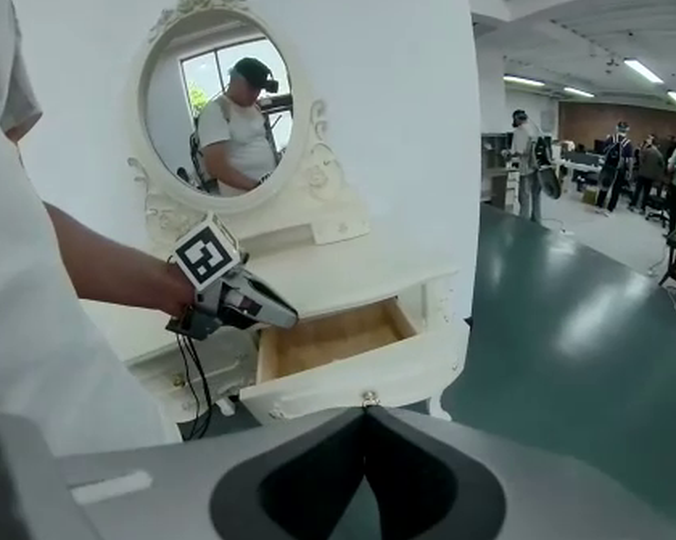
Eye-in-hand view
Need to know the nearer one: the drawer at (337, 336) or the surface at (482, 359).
drawer at (337, 336)
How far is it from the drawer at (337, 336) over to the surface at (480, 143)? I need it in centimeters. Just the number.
93.7
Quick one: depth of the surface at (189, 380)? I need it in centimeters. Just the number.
53.4
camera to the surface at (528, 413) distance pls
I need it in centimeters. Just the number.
80.1
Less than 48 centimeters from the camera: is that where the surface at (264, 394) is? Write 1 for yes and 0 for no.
1
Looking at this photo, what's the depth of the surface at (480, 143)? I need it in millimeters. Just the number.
846
